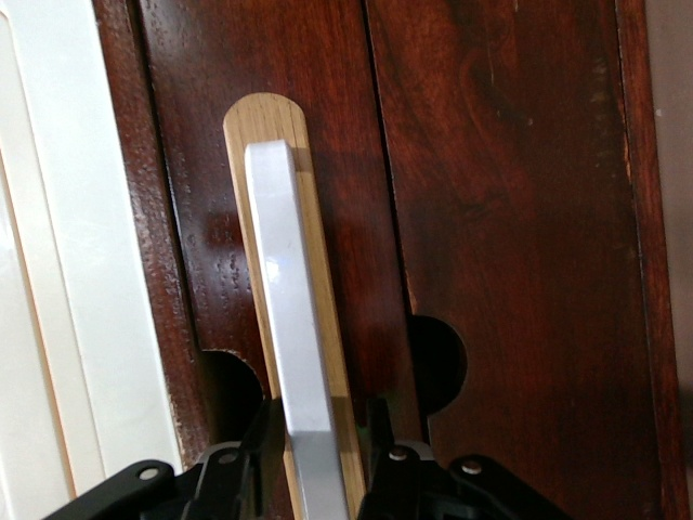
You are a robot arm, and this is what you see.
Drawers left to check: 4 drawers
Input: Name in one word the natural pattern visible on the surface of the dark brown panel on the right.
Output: Grain
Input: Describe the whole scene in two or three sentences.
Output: Dark reddish-brown wooden panels with rounded cutouts fill most of the view, with a glossy white surface on the left. A long white bar lies along a light wooden strip with a rounded end. Black gripper fingers reach in from the bottom, on either side of the bar.
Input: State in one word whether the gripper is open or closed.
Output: Open
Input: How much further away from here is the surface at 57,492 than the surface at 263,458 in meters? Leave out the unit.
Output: 0.028
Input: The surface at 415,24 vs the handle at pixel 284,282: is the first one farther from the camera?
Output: yes
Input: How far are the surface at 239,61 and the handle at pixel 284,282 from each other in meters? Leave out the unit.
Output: 0.082
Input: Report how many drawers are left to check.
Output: 4 drawers
